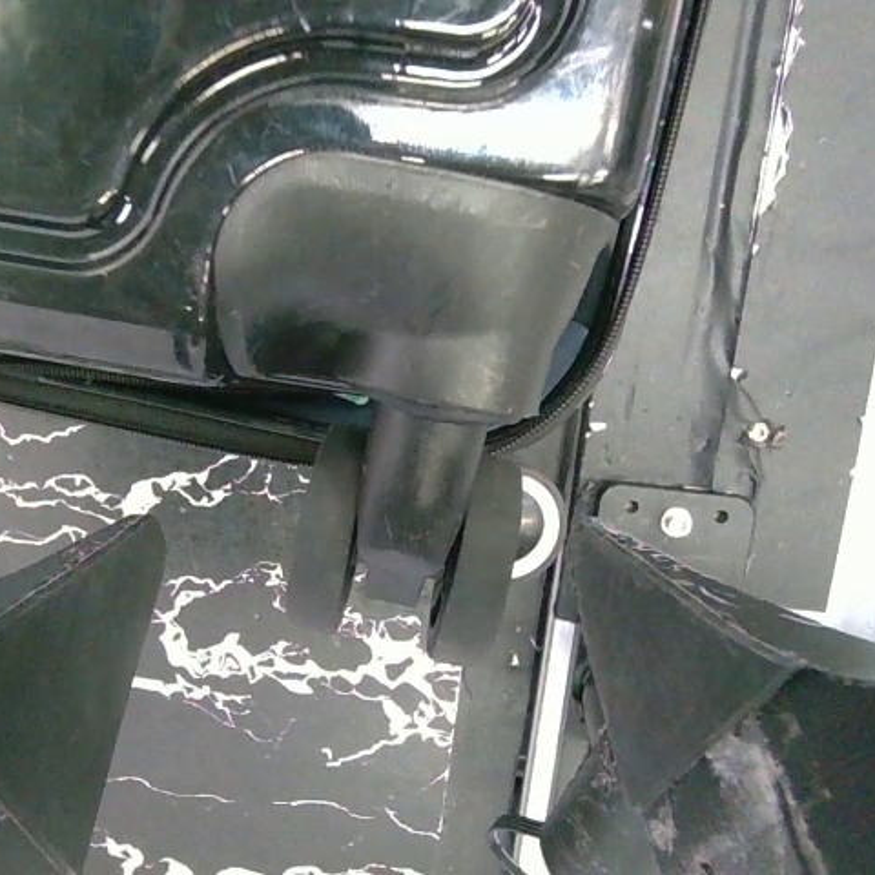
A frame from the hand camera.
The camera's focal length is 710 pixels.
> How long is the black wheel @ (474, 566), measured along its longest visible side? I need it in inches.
Roughly 2.0 inches
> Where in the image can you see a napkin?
Not found
